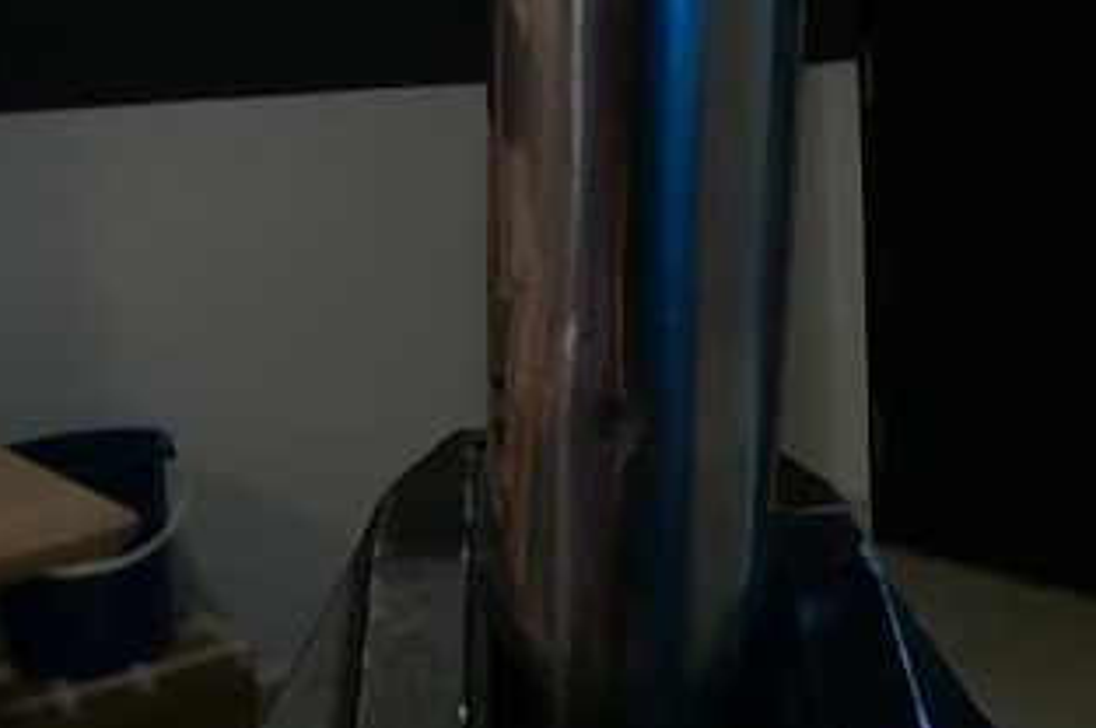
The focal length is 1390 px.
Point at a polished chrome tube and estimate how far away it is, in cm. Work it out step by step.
Pixel: (639, 481)
Edge pixels: (493, 310), (783, 317)
Apparent size = sqrt((783 - 493)^2 + (317 - 310)^2) = 290 px
Real size: about 1.5 cm
Depth = focal length * real size / apparent size = 1390 * 1.5 / 290 = 7.2 cm
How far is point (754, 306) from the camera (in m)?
0.069
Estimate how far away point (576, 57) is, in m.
0.068
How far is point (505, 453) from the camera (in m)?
0.075
